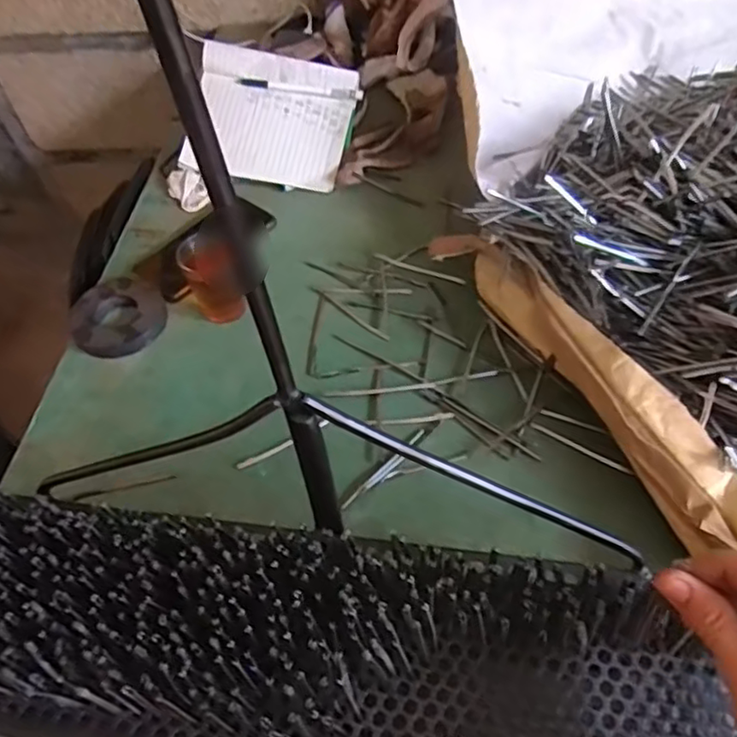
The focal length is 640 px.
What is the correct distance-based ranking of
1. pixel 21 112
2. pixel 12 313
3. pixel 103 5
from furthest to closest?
pixel 12 313
pixel 21 112
pixel 103 5

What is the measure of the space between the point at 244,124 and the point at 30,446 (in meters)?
0.47

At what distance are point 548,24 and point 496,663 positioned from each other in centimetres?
83.4

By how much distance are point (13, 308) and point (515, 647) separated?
5.173 feet

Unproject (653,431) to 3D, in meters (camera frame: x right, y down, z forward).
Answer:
(0.220, 0.048, 0.497)

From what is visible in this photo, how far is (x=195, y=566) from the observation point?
38.7 cm

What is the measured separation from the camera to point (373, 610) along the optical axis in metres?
0.36

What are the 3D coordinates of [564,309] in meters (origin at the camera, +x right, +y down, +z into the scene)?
(0.169, -0.051, 0.555)

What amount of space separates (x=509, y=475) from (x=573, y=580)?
0.493 ft

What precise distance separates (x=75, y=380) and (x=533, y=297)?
0.45 meters

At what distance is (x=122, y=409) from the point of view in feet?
2.07

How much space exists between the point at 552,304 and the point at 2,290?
1.45m

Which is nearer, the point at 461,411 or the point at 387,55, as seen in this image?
the point at 461,411

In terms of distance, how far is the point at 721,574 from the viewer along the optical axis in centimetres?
29.6

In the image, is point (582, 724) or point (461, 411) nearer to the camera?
point (582, 724)

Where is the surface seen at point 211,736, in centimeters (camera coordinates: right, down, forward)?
(-9.0, 21.2, 37.2)

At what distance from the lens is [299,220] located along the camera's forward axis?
776mm

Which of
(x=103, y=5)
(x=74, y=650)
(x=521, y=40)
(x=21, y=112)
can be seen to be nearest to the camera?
(x=74, y=650)

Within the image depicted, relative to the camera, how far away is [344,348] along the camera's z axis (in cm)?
64.7

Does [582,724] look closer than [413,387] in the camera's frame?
Yes

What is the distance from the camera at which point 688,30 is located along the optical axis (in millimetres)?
937

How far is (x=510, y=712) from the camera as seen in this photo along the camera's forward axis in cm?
37.2

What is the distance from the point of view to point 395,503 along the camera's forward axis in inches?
21.22
